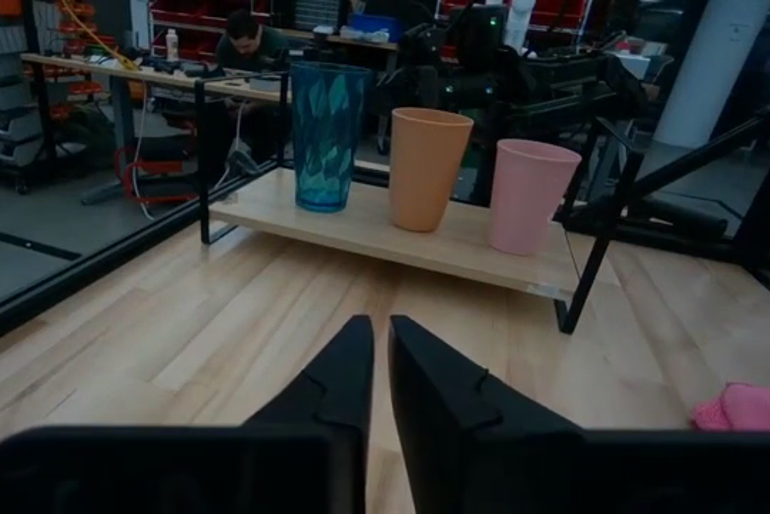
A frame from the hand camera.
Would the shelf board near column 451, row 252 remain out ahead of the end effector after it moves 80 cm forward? no
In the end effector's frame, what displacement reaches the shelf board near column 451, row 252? 9.9 cm to the right / 10.0 cm down / 36.1 cm forward
